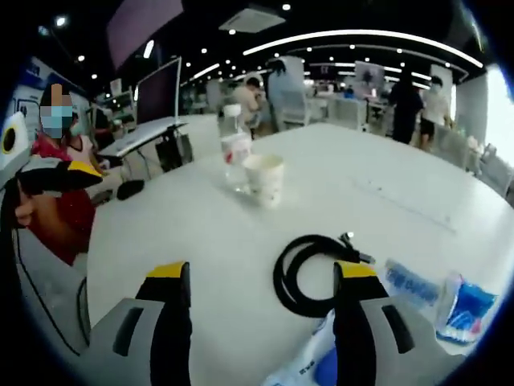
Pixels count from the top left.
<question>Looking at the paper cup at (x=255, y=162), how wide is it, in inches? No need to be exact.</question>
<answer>2 inches wide.</answer>
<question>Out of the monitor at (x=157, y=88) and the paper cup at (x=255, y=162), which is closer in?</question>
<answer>Going with the paper cup.</answer>
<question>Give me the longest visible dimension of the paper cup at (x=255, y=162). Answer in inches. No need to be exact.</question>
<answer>I'd guess 4 inches.</answer>
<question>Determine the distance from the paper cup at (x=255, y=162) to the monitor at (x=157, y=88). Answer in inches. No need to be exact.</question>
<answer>roughly 21 inches</answer>
